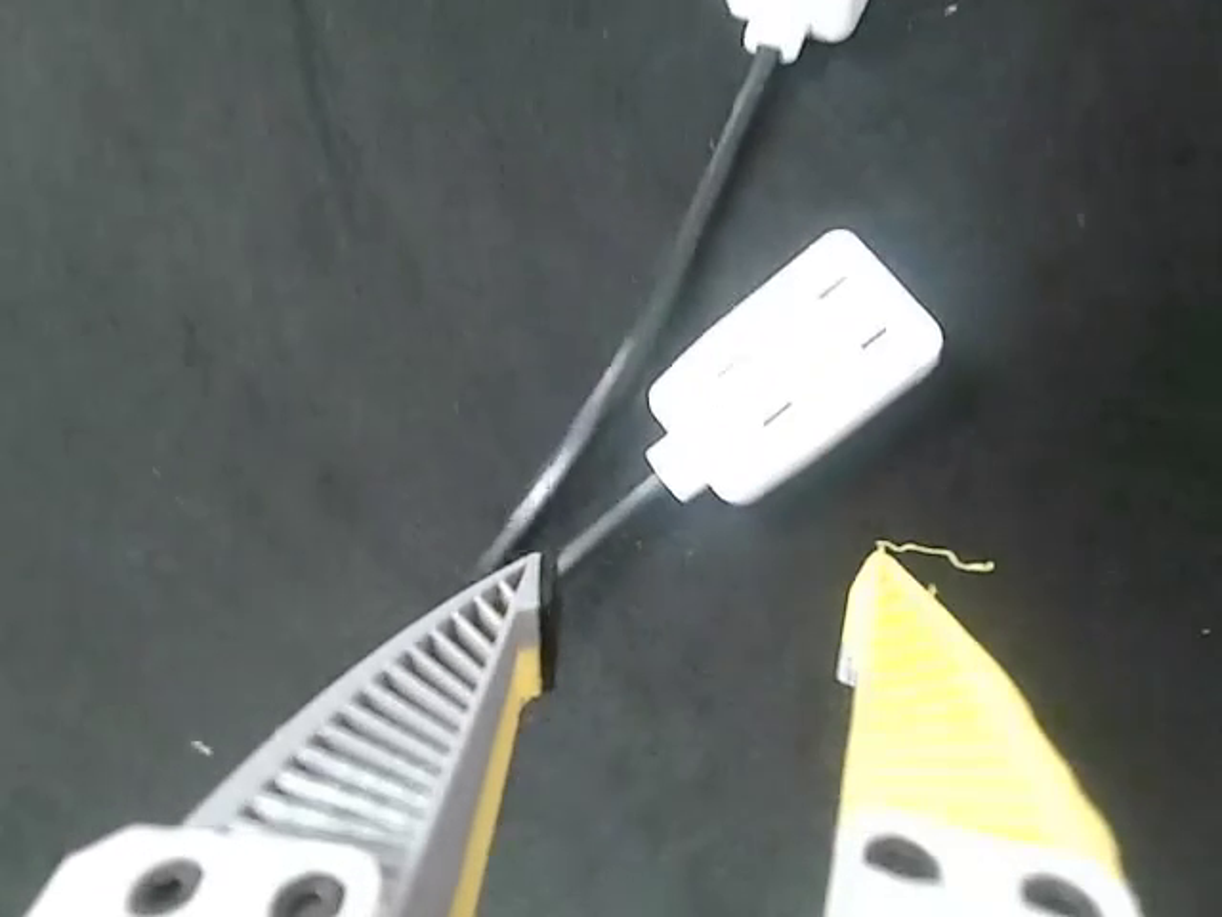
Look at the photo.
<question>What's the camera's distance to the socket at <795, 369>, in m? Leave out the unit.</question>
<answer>0.159</answer>
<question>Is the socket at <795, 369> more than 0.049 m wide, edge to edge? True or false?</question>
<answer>false</answer>
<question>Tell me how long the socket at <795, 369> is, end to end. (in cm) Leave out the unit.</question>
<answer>5.8</answer>
